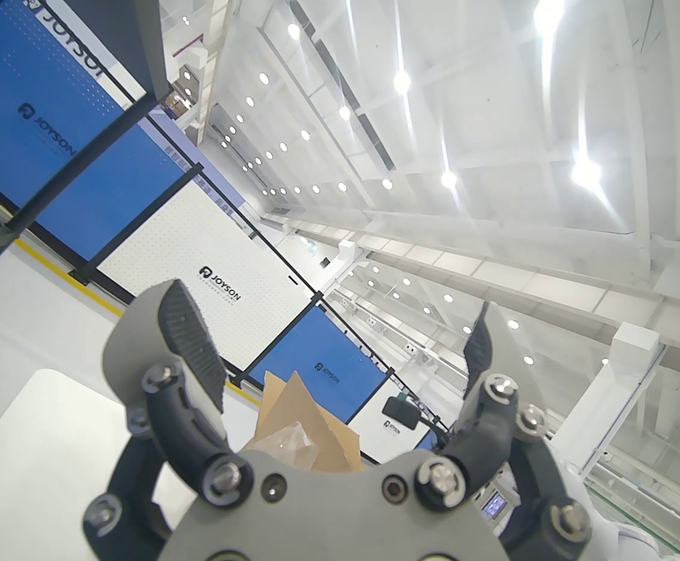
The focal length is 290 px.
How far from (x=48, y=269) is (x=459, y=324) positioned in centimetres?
1183.9

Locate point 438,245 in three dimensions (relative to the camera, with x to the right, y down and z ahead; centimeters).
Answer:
(372.5, -132.0, 1100.1)

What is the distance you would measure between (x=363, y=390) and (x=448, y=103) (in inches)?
292.24

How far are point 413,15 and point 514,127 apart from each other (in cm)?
339.5

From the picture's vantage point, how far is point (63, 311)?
1537mm

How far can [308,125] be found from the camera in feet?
37.24

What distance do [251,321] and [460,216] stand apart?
8965 mm

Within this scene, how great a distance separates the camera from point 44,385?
1.298 ft

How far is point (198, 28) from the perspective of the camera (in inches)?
370.12

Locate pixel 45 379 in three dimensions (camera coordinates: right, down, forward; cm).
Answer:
(-45.5, 15.2, 40.7)

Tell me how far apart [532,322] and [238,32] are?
14.05 m

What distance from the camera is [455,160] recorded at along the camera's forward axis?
27.554 ft

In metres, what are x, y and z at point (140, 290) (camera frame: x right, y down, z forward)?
(-1.536, 0.078, 2.146)

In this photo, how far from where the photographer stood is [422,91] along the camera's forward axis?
748.6cm

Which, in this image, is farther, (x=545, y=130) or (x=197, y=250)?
(x=545, y=130)

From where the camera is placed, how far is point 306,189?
48.099ft

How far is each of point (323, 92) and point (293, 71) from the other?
4.484 ft

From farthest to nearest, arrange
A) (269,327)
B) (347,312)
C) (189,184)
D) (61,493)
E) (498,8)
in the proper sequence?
(347,312)
(498,8)
(269,327)
(189,184)
(61,493)

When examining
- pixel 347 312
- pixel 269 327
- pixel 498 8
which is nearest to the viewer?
pixel 269 327

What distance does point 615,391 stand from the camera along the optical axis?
5830 mm

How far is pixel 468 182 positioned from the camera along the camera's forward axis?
28.247 ft

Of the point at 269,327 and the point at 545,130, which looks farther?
the point at 545,130

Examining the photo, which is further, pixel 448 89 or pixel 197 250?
pixel 448 89
